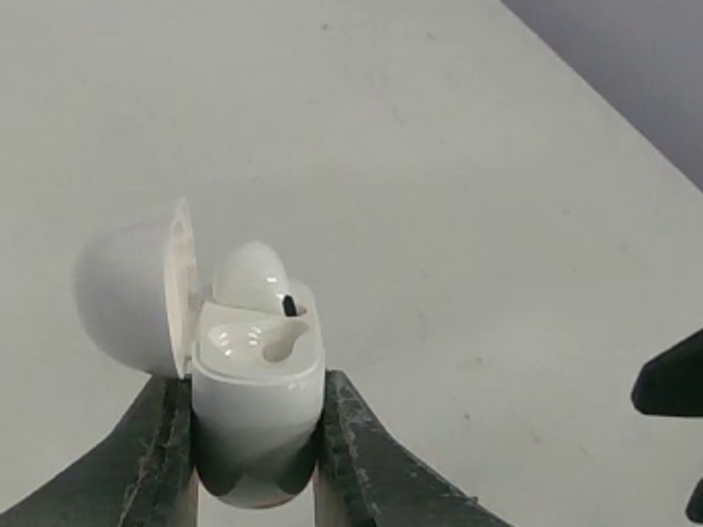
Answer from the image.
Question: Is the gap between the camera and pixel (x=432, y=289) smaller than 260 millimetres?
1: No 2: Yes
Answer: 1: No

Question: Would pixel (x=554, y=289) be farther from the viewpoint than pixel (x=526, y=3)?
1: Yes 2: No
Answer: 2: No

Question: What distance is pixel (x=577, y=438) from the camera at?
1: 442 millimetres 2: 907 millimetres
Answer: 1: 442 millimetres

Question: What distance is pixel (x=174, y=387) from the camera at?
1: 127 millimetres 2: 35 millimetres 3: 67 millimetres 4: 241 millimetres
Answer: 1: 127 millimetres

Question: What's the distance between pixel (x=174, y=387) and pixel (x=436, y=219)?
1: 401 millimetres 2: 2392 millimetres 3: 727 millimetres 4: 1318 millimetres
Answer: 1: 401 millimetres

